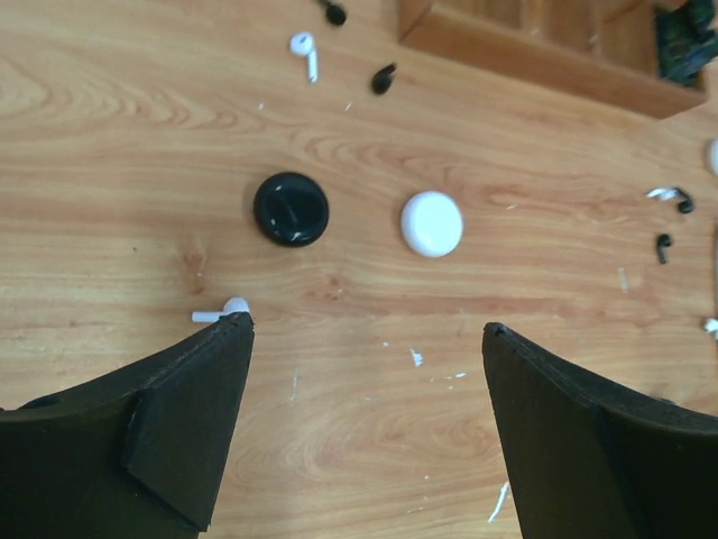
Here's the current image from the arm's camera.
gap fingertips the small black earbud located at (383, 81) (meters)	0.24
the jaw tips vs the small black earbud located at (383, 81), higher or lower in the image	lower
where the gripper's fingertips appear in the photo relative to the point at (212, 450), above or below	above
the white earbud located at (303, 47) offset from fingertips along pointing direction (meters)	0.23
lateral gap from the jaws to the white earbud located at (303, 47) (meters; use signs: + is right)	-0.05
